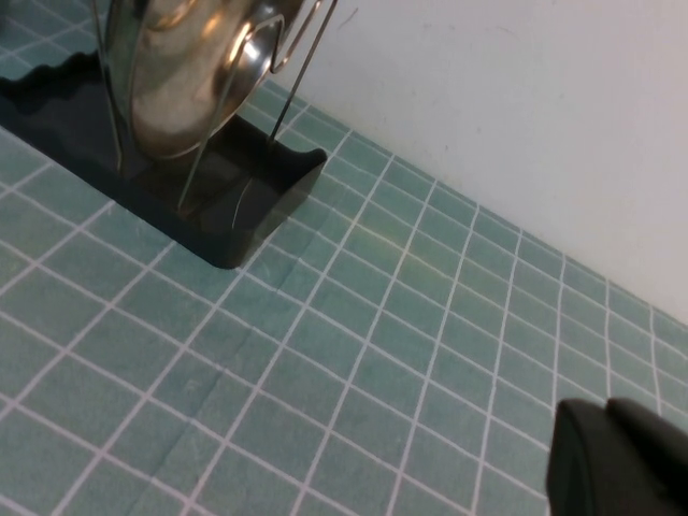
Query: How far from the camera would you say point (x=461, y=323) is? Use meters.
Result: 0.494
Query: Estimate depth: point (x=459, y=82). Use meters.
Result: 0.575
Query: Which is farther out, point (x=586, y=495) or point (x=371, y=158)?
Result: point (x=371, y=158)
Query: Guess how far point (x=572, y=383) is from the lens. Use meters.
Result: 0.502
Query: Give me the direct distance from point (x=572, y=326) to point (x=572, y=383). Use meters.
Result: 0.068
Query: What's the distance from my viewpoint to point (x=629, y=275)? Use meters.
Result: 0.628
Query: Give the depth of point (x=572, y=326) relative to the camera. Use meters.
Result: 0.554
